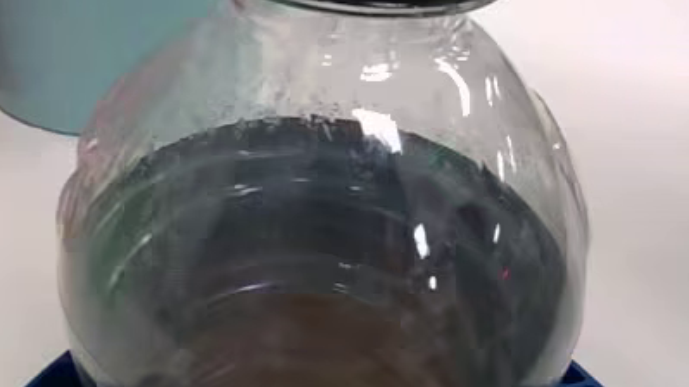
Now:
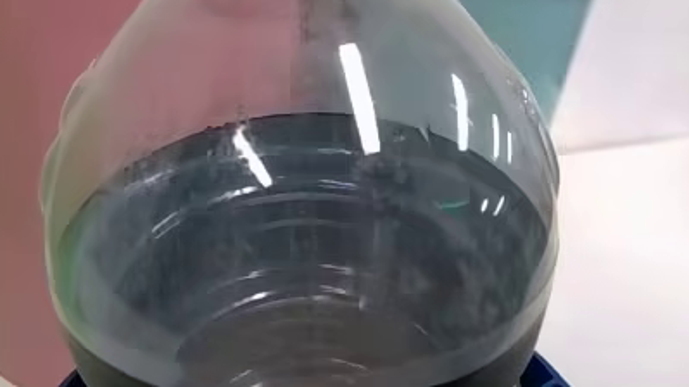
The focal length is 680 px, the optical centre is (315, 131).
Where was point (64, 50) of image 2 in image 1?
out of view
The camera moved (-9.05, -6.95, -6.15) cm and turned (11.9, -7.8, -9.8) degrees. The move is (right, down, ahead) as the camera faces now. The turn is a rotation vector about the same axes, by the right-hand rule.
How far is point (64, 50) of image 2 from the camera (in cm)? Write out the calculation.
In image 1: out of view, so can't triangulate
Depth by eye ≈ 24.9 cm
